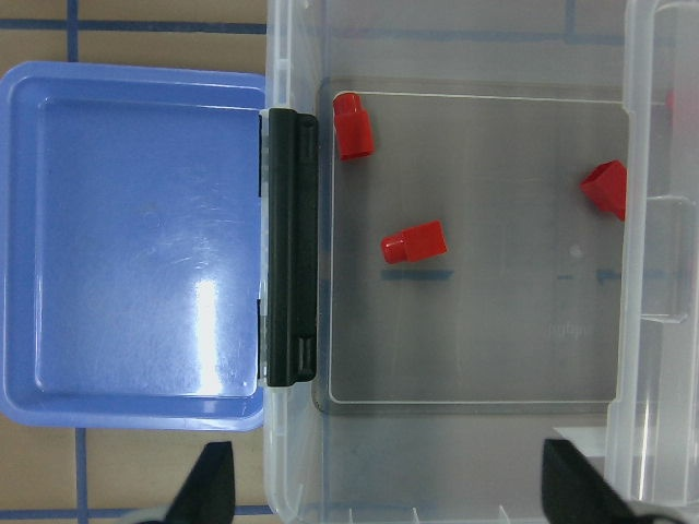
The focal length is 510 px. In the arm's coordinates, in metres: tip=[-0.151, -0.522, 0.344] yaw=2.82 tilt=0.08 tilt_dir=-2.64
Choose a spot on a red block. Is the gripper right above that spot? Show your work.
Red block: at (418, 242)
Spot straight below the gripper: (346, 306)
Offset right in the image ≈ 0.066 m
Offset up in the image ≈ 0.062 m
Image right, in the arm's axes = (cos(yaw), sin(yaw)) = (cos(2.82), sin(2.82)) = (-0.949, 0.316)
Image up, in the arm's axes = (-sin(yaw), cos(yaw)) = (-0.316, -0.949)
Move = offset right × image right + offset up × image up = 0.066 × (-0.949, 0.316) + 0.062 × (-0.316, -0.949) = (-0.082, -0.038) m
Goal = tip + move = (-0.151, -0.522) + (-0.082, -0.038) = (-0.233, -0.560) m
Distance to move = √((-0.082)² + (-0.038)²) = 0.090 m
Lined up (within 0.02 m)? 0.090 ≥ 0.02, so no
